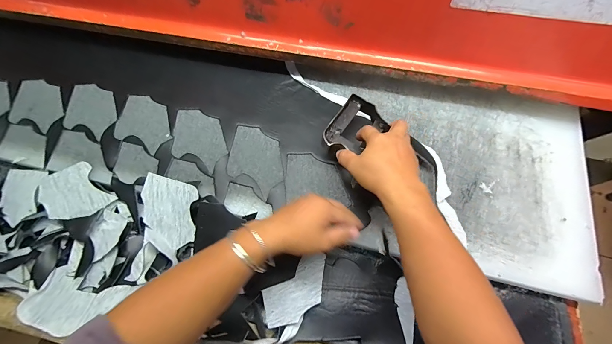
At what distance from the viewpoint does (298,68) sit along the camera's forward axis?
0.549 m

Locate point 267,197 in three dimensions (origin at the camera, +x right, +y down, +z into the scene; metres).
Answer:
(-0.064, 0.043, 0.461)

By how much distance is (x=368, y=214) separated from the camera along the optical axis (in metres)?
0.448

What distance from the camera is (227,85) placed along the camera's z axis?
56.1cm

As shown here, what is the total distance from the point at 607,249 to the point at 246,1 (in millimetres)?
2078

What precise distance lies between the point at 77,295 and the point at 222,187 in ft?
0.841

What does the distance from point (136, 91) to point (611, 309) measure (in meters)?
2.019

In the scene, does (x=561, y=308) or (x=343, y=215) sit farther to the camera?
(x=561, y=308)

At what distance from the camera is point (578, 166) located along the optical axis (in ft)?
1.524

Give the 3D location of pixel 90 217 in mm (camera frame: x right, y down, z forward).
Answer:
(-360, 76, 460)

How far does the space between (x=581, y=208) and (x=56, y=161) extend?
0.884 meters

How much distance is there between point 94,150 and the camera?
495 millimetres

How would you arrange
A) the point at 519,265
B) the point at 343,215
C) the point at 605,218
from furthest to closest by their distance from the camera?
the point at 605,218 > the point at 519,265 > the point at 343,215

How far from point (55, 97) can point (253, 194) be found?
0.447 m

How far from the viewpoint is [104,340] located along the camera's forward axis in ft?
0.877

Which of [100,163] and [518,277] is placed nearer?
[518,277]

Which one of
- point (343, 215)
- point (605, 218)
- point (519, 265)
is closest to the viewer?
point (343, 215)

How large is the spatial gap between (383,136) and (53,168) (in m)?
0.562

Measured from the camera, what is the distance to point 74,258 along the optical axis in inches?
16.81

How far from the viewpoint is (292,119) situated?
1.678 ft

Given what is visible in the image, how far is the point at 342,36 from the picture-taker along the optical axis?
464mm

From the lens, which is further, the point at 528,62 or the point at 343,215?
the point at 528,62

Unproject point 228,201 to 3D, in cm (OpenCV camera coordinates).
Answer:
(-13.0, 4.9, 46.3)
